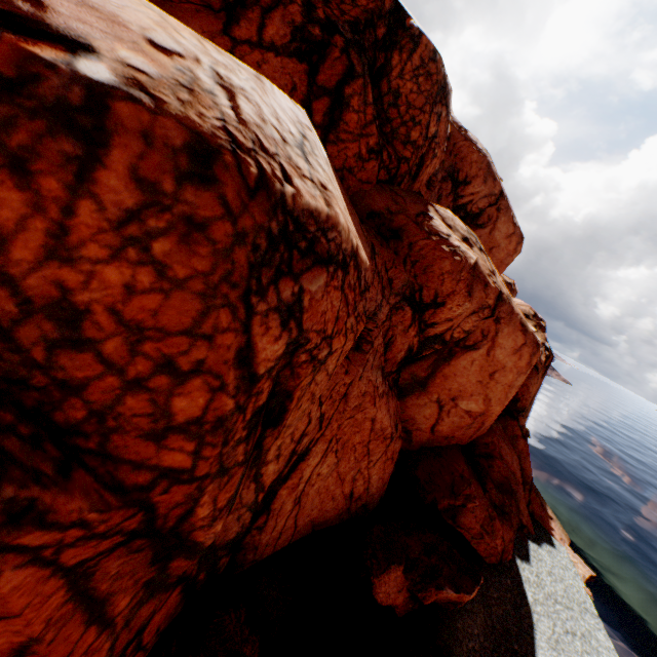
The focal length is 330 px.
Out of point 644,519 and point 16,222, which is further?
point 644,519

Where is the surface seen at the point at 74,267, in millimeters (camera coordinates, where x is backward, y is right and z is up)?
(-3746, -2897, 697)

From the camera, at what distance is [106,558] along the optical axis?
192 inches

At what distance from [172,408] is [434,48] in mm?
17722

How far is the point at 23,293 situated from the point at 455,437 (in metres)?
22.7

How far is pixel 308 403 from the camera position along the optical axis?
8.42 meters

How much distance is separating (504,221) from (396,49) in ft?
72.6

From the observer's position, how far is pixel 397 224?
15.1m

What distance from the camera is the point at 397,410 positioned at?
15812 millimetres

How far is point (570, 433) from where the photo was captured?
62781 mm

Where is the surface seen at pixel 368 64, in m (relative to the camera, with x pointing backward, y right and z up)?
(-12.51, 1.50, 10.06)

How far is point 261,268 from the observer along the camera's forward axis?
479cm

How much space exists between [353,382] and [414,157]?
11441mm

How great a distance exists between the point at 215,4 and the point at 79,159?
11.0 meters

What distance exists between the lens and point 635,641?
21.0 m

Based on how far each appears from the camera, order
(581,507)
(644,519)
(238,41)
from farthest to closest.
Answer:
1. (644,519)
2. (581,507)
3. (238,41)

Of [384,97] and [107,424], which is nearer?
[107,424]

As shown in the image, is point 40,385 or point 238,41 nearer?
point 40,385

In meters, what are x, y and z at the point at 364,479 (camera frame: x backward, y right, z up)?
(-14.15, 1.57, -6.52)

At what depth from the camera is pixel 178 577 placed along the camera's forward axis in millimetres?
6699

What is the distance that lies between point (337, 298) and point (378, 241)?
7810mm

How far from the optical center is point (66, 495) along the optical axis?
4.00 metres

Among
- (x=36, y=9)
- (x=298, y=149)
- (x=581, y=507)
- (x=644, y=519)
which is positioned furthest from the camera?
(x=644, y=519)
